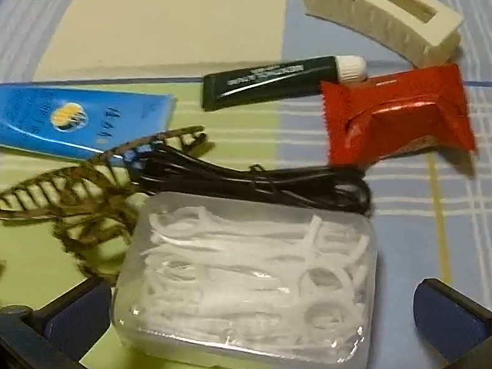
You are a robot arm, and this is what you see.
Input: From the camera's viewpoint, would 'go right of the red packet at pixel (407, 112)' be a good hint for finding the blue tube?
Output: no
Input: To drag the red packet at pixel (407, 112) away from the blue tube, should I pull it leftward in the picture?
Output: no
